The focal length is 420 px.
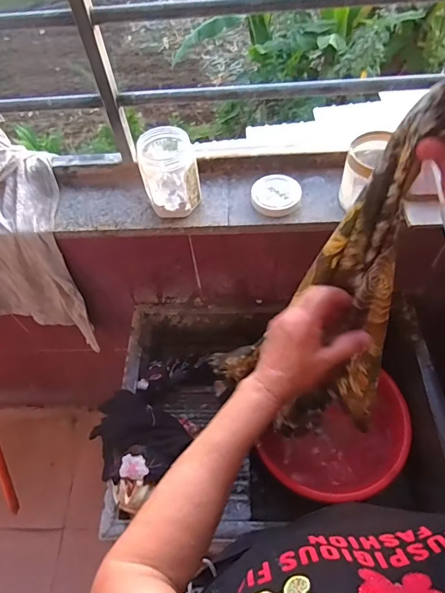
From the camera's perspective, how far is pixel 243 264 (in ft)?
2.71

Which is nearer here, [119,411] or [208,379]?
[119,411]

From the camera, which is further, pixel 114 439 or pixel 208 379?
pixel 208 379

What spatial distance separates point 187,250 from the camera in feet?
2.51

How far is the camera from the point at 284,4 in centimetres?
56.0

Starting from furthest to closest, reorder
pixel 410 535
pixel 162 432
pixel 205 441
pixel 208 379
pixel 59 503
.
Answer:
pixel 59 503
pixel 208 379
pixel 162 432
pixel 205 441
pixel 410 535

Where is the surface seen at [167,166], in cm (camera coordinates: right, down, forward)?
(-8.4, -19.9, 63.6)

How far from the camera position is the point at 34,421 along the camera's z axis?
1.45 m

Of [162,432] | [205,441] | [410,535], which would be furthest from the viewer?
[162,432]

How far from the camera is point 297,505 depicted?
85.9cm

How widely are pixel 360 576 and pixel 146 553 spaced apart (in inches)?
6.80

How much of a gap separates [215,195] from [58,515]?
116.1 cm

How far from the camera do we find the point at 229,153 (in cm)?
76.3

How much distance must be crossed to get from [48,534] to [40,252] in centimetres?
99.4

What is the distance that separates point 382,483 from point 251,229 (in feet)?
1.71

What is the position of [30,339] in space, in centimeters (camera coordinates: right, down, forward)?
(-52.1, 11.7, 112.6)

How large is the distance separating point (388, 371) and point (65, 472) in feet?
3.66

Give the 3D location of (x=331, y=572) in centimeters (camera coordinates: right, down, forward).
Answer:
(6.9, 17.6, 26.5)

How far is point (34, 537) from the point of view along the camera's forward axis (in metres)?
1.27

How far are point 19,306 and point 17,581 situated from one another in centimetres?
90.9

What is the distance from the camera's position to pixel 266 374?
0.41m

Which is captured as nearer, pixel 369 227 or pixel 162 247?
pixel 369 227

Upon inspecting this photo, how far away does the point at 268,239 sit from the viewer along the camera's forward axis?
0.78m
